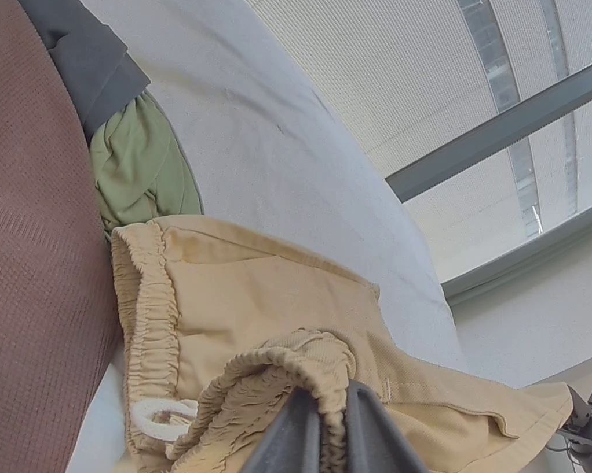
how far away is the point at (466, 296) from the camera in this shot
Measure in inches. ~74.4 in
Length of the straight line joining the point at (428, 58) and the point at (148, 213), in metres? ~1.280 m
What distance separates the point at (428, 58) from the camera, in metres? ~1.043 m
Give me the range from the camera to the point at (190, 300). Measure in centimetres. ~18.8 cm
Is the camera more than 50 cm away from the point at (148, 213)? no
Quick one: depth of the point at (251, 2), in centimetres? ~89.1 cm
